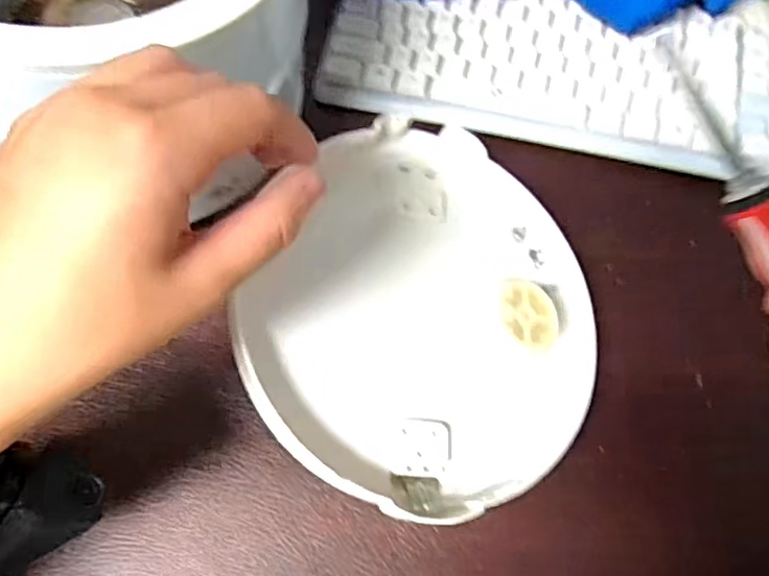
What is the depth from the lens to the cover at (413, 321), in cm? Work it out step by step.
Opposite edges: (402, 121), (402, 519)
Physical size parallel to the image plane ≈ 22.2 cm
Size in the image = 519 − 121 = 398 px
Focal length ≈ 610 px
Depth = focal length × physical size ÷ size in the image = 610 × 22.2 ÷ 398 = 34.0 cm
